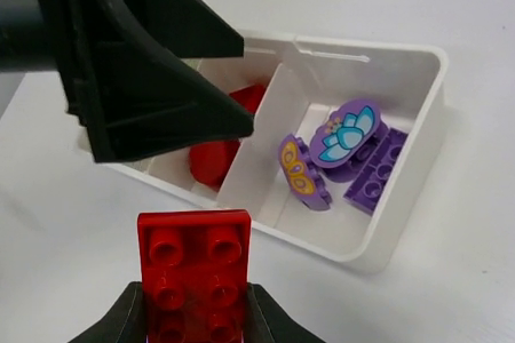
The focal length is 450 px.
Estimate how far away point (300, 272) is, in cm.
37.1
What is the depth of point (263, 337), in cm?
10.2
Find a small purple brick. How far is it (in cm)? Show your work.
Pixel: (363, 192)
Endpoints: (356, 207), (401, 132)
Apparent span = √((401 - 356)² + (207 - 132)²) = 87 px
Physical span ≈ 6.6 cm
Distance = focal length × physical span / apparent span = 450 × 6.6 / 87 = 34.1 cm
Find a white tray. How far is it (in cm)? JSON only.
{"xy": [313, 74], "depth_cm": 35.8}
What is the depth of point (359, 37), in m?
0.403
